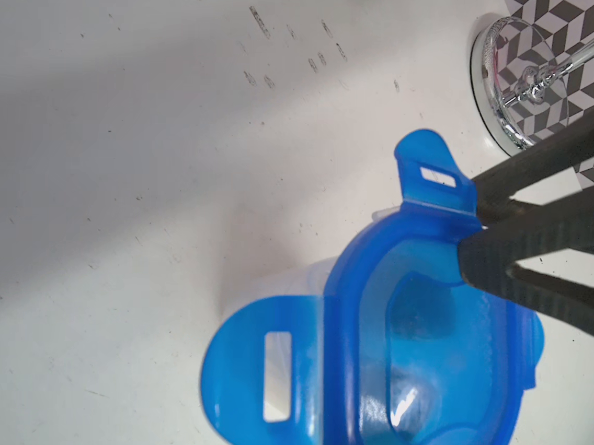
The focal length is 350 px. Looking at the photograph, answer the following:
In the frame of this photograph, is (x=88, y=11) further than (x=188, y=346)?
Yes

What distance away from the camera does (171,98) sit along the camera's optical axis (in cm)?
23.8

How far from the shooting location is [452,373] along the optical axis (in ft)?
0.336

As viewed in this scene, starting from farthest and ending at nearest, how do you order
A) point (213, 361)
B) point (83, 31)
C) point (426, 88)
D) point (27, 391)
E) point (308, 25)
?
point (426, 88) > point (308, 25) > point (83, 31) > point (27, 391) > point (213, 361)

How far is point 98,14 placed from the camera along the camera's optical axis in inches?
9.20

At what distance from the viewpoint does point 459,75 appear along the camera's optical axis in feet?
1.145

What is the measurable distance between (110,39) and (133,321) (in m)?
0.149

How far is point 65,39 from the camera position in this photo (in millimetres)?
225

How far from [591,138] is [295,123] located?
0.648ft

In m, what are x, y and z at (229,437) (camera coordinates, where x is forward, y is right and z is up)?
(0.081, -0.015, -0.046)

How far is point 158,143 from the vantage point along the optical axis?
23.0 centimetres

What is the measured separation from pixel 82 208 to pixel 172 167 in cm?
4.9

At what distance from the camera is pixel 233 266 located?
0.229 metres

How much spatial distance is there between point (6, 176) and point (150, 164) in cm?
6.1

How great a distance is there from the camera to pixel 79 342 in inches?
7.67

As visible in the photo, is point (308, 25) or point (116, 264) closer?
point (116, 264)

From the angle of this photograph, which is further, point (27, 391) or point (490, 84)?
point (490, 84)

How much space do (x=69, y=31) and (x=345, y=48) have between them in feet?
0.590

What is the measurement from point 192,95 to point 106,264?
0.353 ft

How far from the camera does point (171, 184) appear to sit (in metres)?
0.227

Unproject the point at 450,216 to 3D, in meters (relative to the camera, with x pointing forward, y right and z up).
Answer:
(0.102, 0.048, 0.002)

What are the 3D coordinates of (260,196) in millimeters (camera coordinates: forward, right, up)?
(245, -21, 15)

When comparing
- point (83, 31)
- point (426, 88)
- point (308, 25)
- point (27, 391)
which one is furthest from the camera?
point (426, 88)
